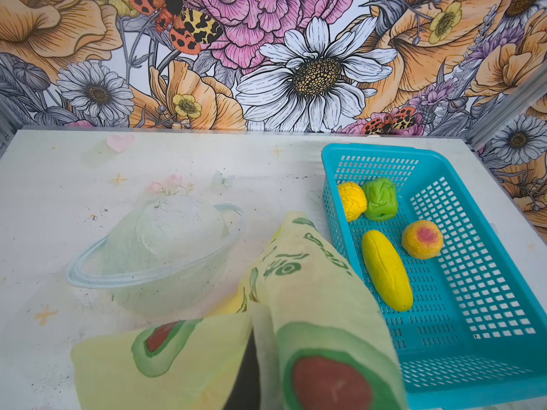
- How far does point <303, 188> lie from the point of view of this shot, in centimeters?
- 49.4 centimeters.
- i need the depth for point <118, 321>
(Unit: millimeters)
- 318 millimeters.
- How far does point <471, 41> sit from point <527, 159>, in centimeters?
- 35.8 centimeters.
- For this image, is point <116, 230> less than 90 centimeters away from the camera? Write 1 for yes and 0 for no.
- 1
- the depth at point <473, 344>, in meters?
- 0.380 meters.
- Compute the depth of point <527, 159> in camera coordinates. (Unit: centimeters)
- 62.3 centimeters.
